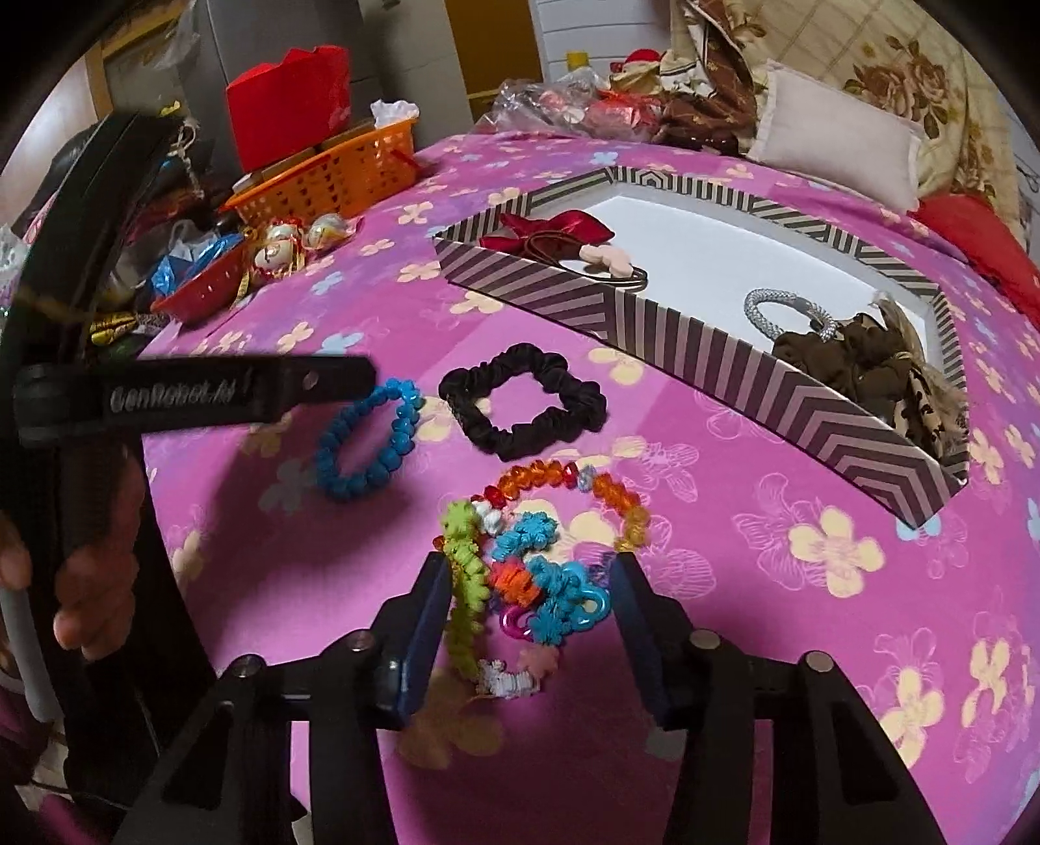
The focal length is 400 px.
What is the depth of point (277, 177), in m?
0.33
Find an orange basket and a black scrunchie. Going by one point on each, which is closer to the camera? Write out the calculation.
Orange basket: at (344, 180), depth ~ 42.5 cm
Black scrunchie: at (583, 412), depth ~ 16.2 cm
Comparison: 16.2 < 42.5
Answer: black scrunchie
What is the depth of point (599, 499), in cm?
14.7
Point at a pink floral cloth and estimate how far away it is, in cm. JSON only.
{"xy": [774, 552], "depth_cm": 12.2}
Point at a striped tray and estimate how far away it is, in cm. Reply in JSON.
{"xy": [774, 394], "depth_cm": 13.6}
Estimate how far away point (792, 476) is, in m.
0.14
